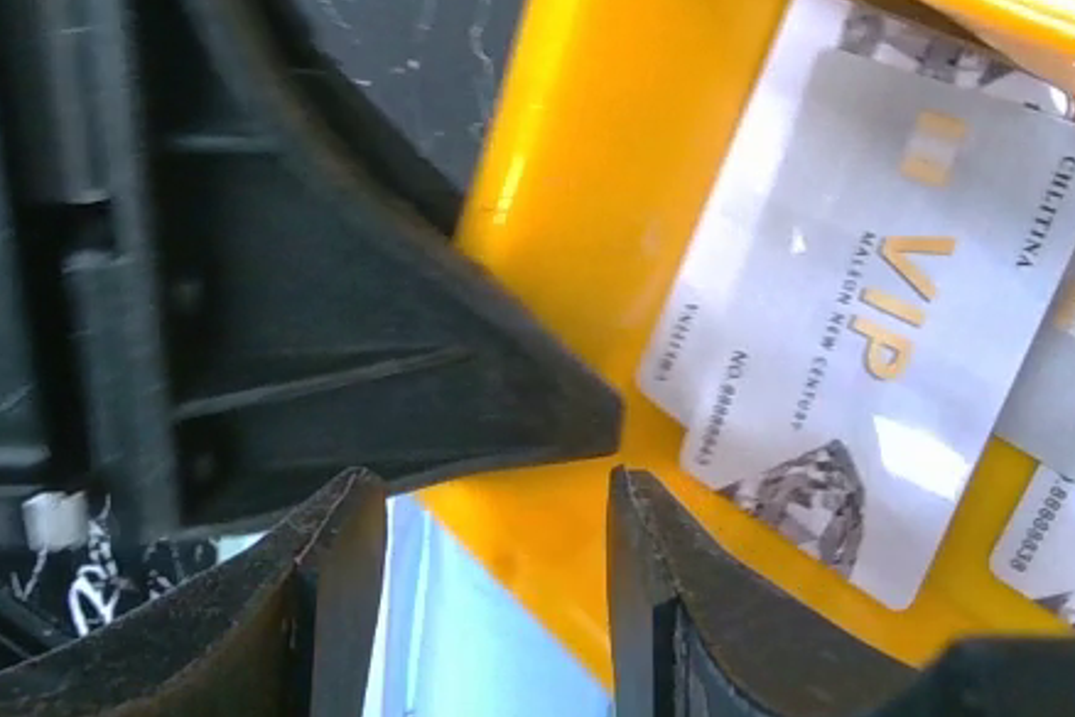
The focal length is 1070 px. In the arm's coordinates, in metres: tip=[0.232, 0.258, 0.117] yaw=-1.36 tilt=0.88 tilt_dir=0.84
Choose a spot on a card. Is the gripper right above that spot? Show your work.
Card: at (936, 187)
Where the gripper would land: (705, 395)
Gap right in the image ≈ 0.038 m
Gap up in the image ≈ 0.041 m
Image right, in the arm's axes = (cos(yaw), sin(yaw)) = (cos(-1.36), sin(-1.36)) = (0.209, -0.978)
Image up, in the arm's axes = (-sin(yaw), cos(yaw)) = (0.978, 0.209)
Move = gap right × image right + gap up × image up = 0.038 × (0.209, -0.978) + 0.041 × (0.978, 0.209) = (0.048, -0.029) m
New position = tip + move = (0.232, 0.258) + (0.048, -0.029) = (0.280, 0.229) m
Length of the move = √(0.048² + (-0.029)²) = 0.056 m
Lined up (within 0.02 m)? 0.056 ≥ 0.02, so no
